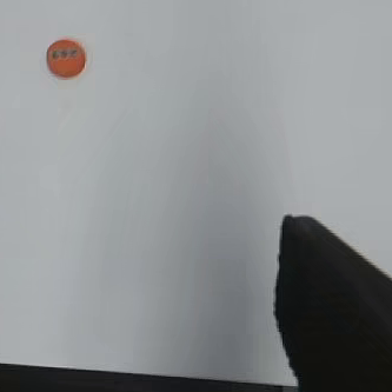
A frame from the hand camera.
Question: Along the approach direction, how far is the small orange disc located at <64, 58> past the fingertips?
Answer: about 334 mm

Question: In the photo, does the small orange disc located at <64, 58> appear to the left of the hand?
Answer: yes

